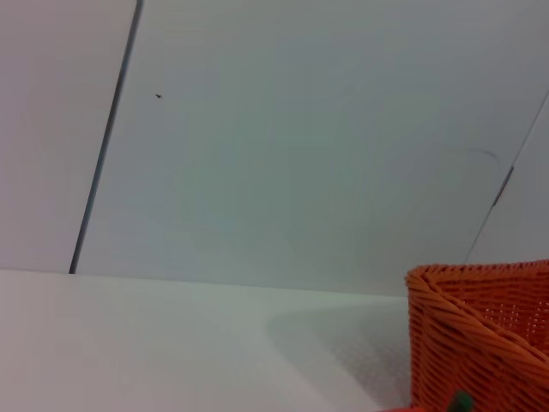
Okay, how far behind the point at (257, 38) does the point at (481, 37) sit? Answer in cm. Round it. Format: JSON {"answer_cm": 10}
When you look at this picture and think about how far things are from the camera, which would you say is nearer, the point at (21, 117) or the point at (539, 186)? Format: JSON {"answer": "point at (21, 117)"}
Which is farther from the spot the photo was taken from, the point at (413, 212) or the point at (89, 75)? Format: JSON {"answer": "point at (413, 212)"}
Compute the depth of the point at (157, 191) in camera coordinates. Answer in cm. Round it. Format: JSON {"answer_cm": 38}
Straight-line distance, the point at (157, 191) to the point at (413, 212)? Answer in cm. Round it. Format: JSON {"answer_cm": 29}
